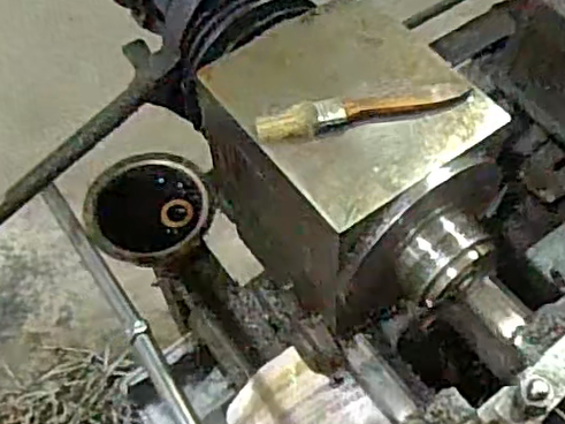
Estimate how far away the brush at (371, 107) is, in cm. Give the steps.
Opposite edges: (255, 127), (465, 97)
True span parallel to the image plane ≈ 14.7 cm
Span in pixels = sqrt((465 - 255)^2 + (127 - 97)^2) = 212 px
Focal length ≈ 710 px
Depth = focal length * true span / span in pixels = 710 * 14.7 / 212 = 49.2 cm
